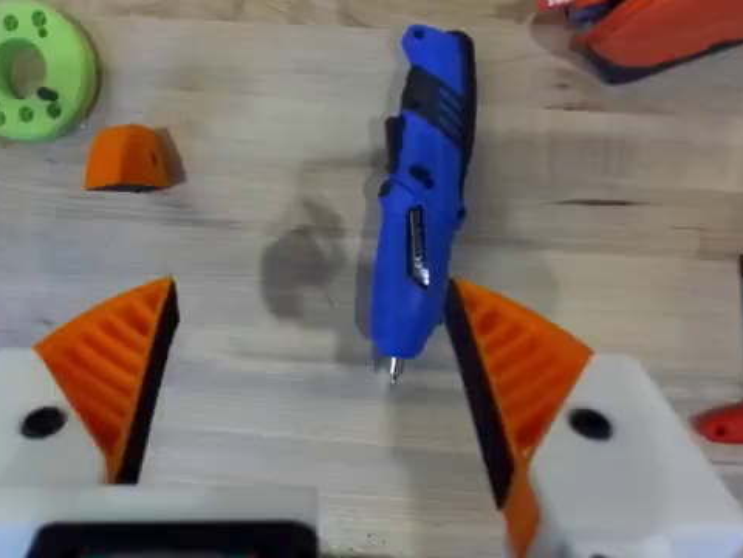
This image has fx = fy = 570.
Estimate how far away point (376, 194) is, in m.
0.380
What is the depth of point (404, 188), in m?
0.341
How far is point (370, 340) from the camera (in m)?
0.393
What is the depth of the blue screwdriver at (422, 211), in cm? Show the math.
Actual size: about 19.9 cm
Endpoints: (409, 358), (439, 30)
Apparent size = sqrt((439 - 409)^2 + (358 - 30)^2) = 329 px
Depth = focal length * actual size / apparent size = 570 * 19.9 / 329 = 34.5 cm
